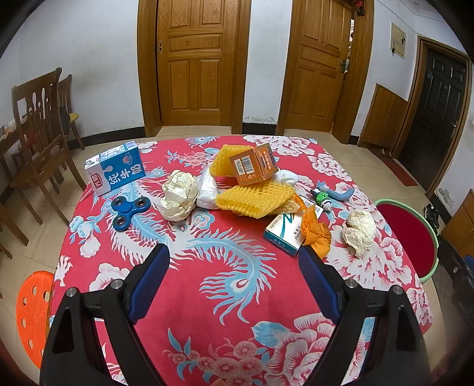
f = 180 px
**Question:** what length is the orange box
**Answer:** 6.0 cm

**Question:** Does the orange box stretch wider than 8 cm?
**Answer:** nope

**Question:** I'm wondering how far the orange box at 254,165 is from the red flowered cloth at 234,311.
**Answer:** 17.3 cm

